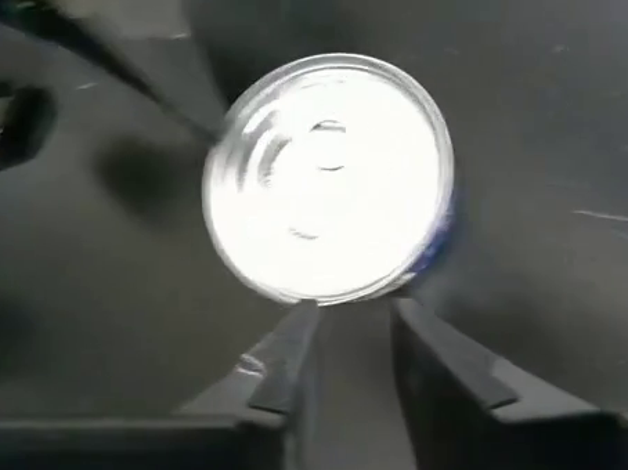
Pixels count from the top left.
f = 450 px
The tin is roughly 84 mm across.
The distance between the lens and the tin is 149 mm.
